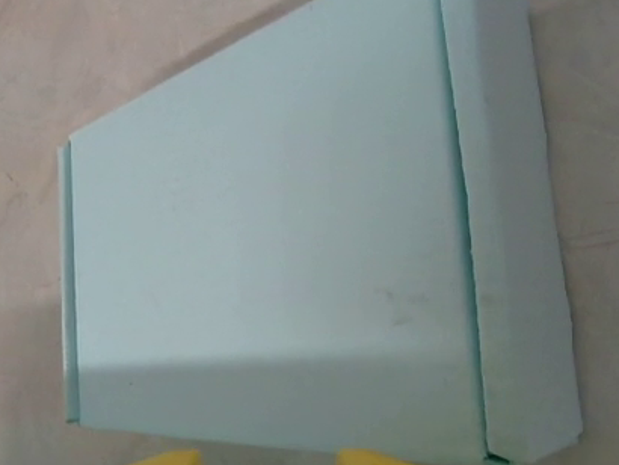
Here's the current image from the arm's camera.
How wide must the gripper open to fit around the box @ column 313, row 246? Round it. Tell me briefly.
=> The true width of the box @ column 313, row 246 is 0.10m.
